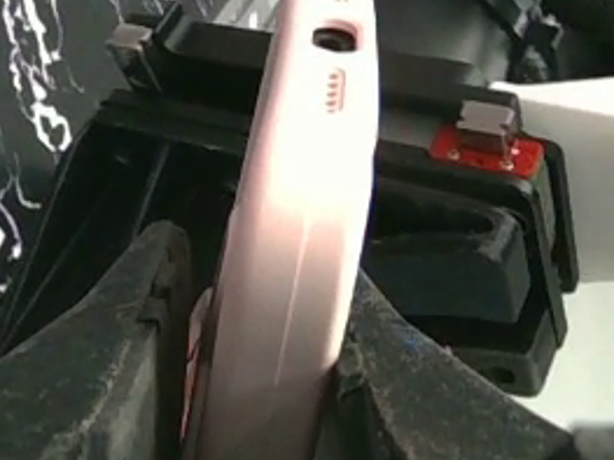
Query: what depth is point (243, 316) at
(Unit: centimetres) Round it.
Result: 10
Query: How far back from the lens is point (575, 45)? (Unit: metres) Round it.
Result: 0.27
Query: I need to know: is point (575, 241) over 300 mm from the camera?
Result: nope
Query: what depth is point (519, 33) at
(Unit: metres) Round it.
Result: 0.23
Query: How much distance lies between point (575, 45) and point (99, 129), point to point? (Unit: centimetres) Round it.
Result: 13
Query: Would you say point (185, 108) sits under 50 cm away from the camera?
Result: yep
